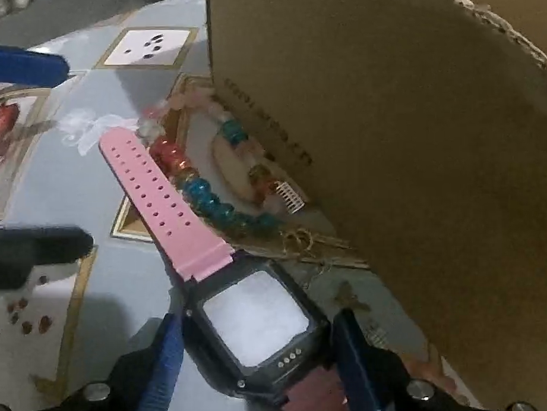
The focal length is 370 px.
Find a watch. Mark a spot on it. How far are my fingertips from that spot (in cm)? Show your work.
Where the fingertips would meet: at (258, 333), depth: about 12.9 cm
Watch: at (254, 332), depth: about 11.3 cm
Forward = object depth - fingertip depth = 11.3 - 12.9 = -1.6 cm
Right of the fingertips: about -0.1 cm
Down from the fingertips: about -0.5 cm
Distance = sqrt(forward^2 + right^2 + down^2) = sqrt((-1.6)^2 + (-0.1)^2 + (-0.5)^2) = 1.7 cm
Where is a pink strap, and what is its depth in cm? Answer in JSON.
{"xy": [195, 251], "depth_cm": 14.0}
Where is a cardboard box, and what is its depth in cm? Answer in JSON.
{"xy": [505, 157], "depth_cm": 6.7}
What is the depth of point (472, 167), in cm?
7.7
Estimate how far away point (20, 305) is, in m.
0.134
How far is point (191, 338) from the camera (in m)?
0.120
